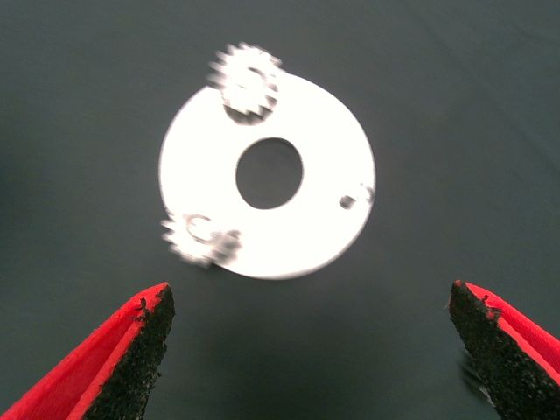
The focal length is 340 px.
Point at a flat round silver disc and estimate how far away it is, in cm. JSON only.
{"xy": [305, 235], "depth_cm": 22.2}
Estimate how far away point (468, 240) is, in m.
0.23
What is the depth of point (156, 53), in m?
0.23
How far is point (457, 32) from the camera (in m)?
0.24
